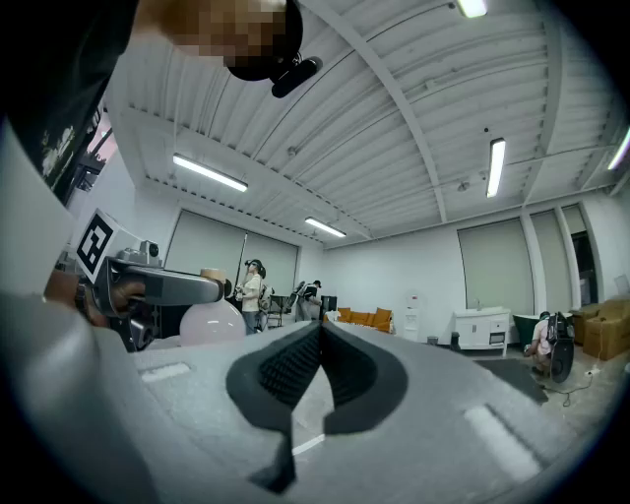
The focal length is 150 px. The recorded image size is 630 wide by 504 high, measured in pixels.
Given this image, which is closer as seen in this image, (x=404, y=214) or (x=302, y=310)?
(x=404, y=214)

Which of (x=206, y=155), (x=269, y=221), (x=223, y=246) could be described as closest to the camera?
(x=206, y=155)

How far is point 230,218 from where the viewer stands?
3.710 meters

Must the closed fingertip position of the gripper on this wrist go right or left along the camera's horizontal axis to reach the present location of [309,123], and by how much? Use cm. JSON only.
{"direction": "left", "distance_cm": 8.4}

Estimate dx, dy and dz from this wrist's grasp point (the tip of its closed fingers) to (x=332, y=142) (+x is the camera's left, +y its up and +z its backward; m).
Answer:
(-0.210, 1.491, -1.628)

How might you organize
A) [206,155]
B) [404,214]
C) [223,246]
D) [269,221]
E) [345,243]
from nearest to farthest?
[206,155] → [404,214] → [223,246] → [269,221] → [345,243]

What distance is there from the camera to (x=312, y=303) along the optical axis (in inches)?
177.77

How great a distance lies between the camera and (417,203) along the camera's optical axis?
275.1cm

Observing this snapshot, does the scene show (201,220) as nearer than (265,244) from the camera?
Yes

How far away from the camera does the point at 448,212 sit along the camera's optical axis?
2792 mm

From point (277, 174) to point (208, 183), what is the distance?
1.646 m

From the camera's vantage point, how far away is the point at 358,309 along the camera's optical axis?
4271mm

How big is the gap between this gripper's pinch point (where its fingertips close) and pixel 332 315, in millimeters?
4729

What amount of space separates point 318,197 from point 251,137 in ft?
5.489

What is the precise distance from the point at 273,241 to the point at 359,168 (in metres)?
3.515

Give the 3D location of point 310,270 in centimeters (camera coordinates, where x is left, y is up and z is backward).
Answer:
(23.5, -75.8, -531.5)

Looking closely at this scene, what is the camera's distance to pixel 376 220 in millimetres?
3711

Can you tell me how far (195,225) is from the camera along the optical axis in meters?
3.323

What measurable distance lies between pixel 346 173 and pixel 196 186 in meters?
3.227

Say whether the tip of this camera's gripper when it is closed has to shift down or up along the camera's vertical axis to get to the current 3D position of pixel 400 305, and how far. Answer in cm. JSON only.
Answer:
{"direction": "down", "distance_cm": 141.3}

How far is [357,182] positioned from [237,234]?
139.08 inches

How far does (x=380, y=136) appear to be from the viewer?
1539 mm

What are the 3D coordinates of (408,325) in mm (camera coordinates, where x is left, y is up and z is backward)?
(-2081, -1743, -2871)

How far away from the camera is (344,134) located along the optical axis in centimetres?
159.2

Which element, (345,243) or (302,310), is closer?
(302,310)

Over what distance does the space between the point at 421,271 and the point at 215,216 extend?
5.539 meters

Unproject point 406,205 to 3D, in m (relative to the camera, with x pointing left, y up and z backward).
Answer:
(-1.941, 0.962, -2.888)
